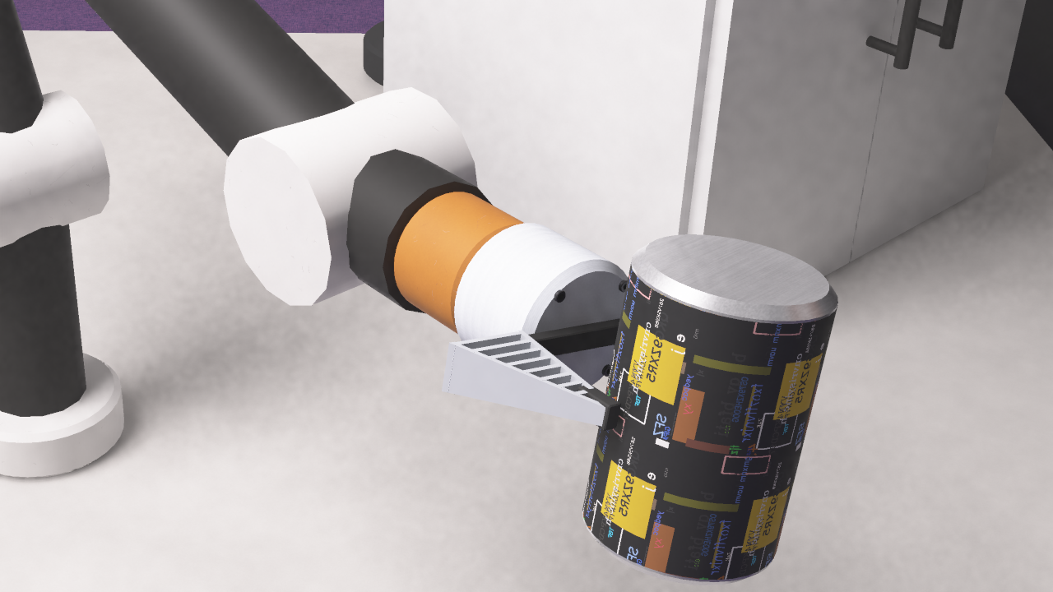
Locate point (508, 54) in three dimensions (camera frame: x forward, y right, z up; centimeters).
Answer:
(121.5, -1.3, 18.0)

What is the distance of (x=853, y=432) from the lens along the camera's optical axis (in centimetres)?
113.0

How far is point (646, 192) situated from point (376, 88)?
1.586 feet

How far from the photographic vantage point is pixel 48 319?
3.296 feet

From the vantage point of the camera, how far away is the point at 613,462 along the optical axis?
22.96 inches

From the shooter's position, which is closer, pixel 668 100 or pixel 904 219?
pixel 668 100

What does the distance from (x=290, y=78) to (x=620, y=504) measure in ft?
0.916

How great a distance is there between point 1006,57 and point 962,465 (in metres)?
0.431

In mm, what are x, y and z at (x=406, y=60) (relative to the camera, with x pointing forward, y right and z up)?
(1305, -96, 189)

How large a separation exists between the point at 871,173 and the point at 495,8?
12.92 inches

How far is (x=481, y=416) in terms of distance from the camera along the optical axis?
1122 millimetres

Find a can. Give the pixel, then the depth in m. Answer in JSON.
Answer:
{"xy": [707, 407], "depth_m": 0.555}

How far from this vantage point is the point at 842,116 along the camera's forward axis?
1219mm

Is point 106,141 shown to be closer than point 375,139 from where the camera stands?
No

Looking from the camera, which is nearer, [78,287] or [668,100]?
[668,100]

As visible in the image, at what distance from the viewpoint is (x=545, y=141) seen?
1219mm

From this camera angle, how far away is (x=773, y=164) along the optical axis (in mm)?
1176

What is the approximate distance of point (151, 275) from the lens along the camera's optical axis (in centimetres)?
125.5
